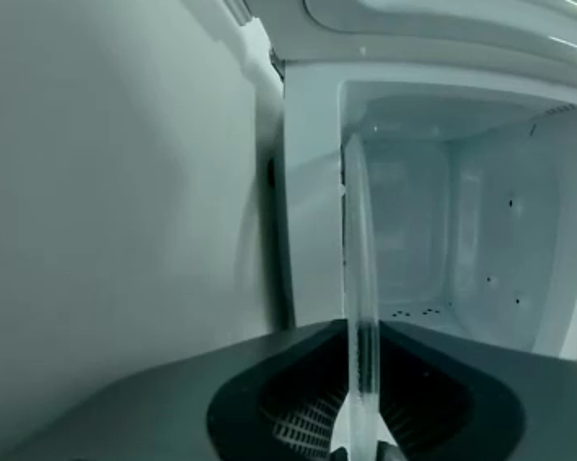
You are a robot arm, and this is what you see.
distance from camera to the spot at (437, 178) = 325 mm
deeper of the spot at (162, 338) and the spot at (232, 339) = The spot at (232, 339)
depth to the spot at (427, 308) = 351 mm
